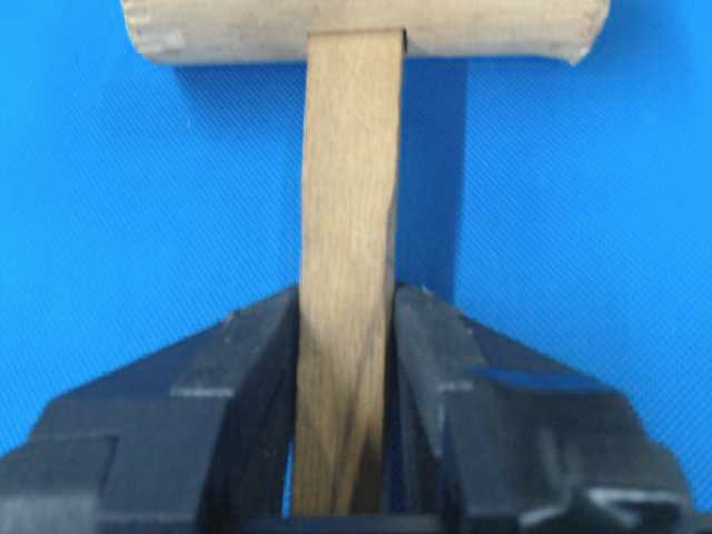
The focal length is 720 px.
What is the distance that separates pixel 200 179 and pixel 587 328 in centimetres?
8.9

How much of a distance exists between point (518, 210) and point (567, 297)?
0.069ft

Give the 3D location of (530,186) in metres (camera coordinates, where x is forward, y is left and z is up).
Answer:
(0.152, -0.038, 0.019)

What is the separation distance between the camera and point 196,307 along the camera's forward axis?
0.497ft

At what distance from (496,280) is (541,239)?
0.01m

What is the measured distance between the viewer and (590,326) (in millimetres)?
140

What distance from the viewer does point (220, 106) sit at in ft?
0.56

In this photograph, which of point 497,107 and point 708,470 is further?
point 497,107

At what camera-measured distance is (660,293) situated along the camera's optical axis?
141 millimetres

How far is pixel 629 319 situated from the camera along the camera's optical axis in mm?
139

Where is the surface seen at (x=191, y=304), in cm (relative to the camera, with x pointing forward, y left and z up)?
(15.2, 3.3, -0.6)

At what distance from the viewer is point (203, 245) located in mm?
157

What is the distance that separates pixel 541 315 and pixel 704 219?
39 mm

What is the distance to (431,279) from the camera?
0.15m

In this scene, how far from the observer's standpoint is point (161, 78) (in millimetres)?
175

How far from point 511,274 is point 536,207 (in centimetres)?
1.6

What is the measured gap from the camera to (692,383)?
0.13 m

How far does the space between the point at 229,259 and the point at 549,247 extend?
0.07m

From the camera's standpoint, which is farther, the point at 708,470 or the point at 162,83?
the point at 162,83

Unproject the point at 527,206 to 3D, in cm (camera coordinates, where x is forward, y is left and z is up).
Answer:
(15.1, -3.7, 1.5)
